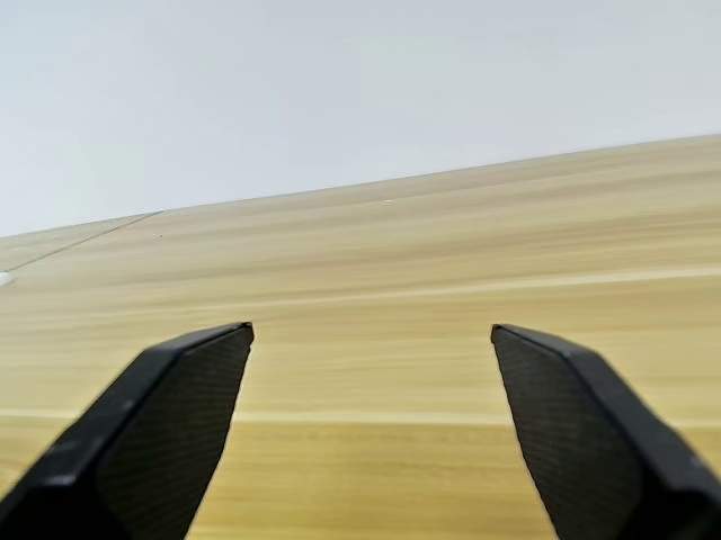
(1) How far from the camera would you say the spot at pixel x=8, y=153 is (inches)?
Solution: That's 23.8 inches.
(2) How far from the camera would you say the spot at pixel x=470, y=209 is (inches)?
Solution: That's 15.5 inches.
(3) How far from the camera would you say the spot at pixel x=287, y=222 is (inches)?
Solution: That's 18.4 inches.
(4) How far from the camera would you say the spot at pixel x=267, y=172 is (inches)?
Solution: That's 21.9 inches.
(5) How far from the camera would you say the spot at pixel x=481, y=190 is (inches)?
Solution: That's 17.4 inches.
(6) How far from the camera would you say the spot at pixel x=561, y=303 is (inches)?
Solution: That's 8.7 inches.
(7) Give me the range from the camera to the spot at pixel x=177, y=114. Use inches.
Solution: Estimated at 20.4 inches.
